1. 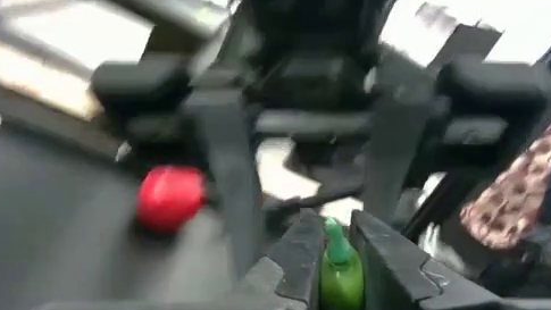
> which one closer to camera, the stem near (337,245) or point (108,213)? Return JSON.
{"answer": "stem near (337,245)"}
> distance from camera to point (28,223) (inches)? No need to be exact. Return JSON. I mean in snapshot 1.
{"answer_in": 14}
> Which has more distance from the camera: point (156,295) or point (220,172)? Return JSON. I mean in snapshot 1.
{"answer": "point (156,295)"}
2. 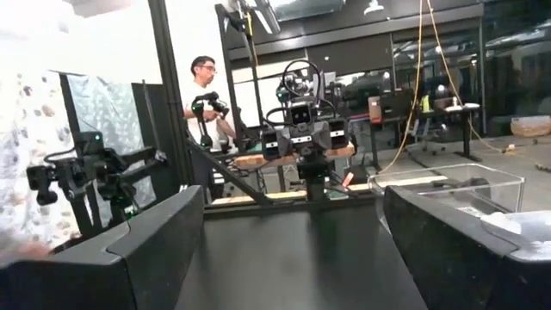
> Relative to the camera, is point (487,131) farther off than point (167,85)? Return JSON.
{"answer": true}
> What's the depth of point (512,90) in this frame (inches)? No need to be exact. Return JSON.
{"answer_in": 174}
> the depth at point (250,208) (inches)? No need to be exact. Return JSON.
{"answer_in": 31}
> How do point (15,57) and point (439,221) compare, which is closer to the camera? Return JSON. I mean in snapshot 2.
{"answer": "point (439,221)"}
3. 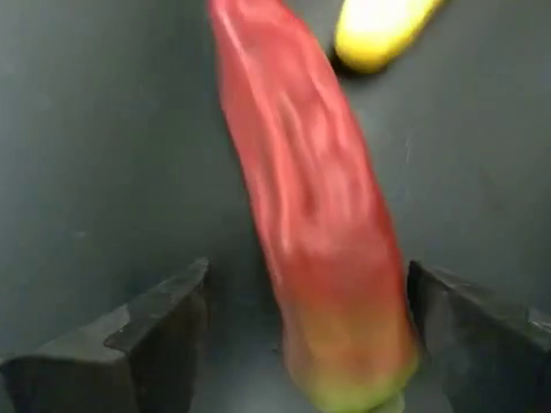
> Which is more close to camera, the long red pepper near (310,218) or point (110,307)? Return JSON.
{"answer": "long red pepper near (310,218)"}
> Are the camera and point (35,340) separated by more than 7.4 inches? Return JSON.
{"answer": false}
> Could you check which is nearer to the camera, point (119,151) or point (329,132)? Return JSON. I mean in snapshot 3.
{"answer": "point (329,132)"}
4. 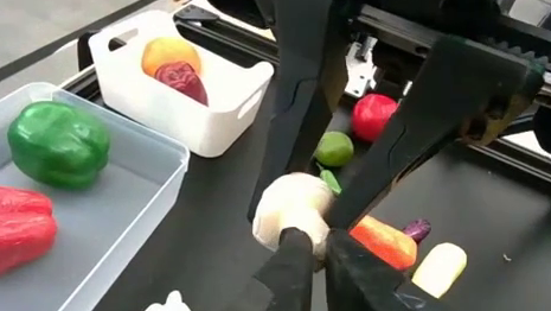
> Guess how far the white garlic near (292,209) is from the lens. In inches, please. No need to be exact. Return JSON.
{"answer_in": 5}
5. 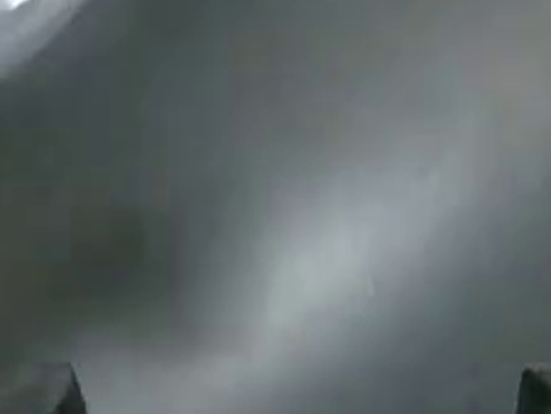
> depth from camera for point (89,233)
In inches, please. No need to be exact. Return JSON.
{"answer_in": 13}
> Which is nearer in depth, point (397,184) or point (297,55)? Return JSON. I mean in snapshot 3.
{"answer": "point (297,55)"}
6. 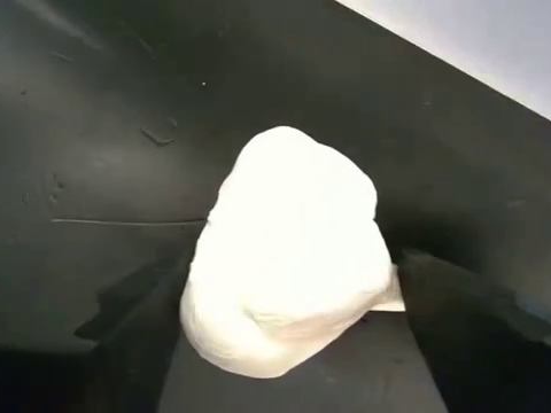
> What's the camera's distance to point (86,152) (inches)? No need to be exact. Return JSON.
{"answer_in": 5}
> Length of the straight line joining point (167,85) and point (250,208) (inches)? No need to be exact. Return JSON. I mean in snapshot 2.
{"answer_in": 16}
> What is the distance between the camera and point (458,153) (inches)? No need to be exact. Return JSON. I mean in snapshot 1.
{"answer_in": 7}
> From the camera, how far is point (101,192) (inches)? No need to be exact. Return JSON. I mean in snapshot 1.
{"answer_in": 17}
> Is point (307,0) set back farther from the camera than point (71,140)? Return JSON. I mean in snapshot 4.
{"answer": false}
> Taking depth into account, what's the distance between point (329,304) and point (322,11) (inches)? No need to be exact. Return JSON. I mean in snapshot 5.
{"answer_in": 5}
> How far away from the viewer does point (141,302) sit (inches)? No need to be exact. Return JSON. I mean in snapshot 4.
{"answer_in": 13}
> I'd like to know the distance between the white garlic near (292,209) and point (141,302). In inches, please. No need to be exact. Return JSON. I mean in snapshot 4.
{"answer_in": 11}
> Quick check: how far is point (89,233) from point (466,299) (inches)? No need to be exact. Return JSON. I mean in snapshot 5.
{"answer_in": 7}
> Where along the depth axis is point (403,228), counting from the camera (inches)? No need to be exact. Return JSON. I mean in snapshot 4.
{"answer_in": 19}
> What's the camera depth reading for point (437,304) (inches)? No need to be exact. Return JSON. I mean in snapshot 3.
{"answer_in": 3}
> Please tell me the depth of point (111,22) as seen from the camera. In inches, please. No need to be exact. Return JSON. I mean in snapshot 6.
{"answer_in": 5}
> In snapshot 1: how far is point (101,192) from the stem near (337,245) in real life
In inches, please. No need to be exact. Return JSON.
{"answer_in": 16}
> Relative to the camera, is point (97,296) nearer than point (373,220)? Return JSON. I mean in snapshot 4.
{"answer": true}
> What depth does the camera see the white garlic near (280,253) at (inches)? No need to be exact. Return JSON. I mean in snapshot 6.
{"answer_in": 4}
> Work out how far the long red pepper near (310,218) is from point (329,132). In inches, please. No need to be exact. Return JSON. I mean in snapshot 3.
{"answer_in": 1}
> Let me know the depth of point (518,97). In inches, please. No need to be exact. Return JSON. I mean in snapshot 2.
{"answer_in": 175}
